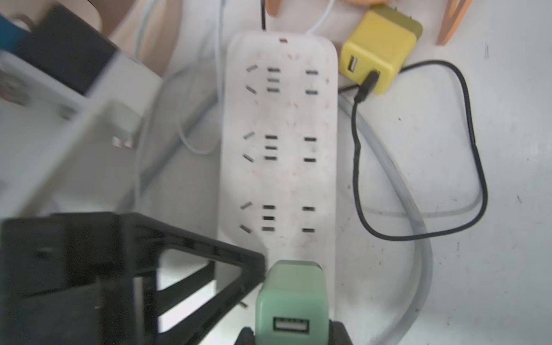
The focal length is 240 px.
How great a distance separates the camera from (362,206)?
0.587ft

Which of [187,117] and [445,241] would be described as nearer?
[445,241]

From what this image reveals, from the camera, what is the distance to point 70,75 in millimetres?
86

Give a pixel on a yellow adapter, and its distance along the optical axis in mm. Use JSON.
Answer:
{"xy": [379, 51], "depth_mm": 170}

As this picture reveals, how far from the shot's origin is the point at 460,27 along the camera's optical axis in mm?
200

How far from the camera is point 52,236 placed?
7.0 cm

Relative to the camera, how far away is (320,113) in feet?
0.54

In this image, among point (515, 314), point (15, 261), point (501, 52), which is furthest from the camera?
point (501, 52)

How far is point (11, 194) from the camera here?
0.240ft

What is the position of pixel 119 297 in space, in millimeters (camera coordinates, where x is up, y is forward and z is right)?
(-41, 79, -56)

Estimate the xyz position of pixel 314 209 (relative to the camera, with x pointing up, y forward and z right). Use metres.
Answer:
(-0.022, 0.154, 0.024)

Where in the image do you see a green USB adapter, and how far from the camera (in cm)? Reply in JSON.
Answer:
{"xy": [290, 298], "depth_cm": 7.6}

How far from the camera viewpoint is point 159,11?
0.670ft

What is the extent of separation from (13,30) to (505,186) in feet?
0.90

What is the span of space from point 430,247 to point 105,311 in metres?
0.19

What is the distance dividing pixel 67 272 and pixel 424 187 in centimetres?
20.6

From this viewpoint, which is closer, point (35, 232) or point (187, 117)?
point (35, 232)

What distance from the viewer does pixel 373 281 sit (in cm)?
16.9

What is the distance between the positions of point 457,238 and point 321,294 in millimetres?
146

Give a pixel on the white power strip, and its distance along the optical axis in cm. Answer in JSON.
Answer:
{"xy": [279, 151], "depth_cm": 15.8}
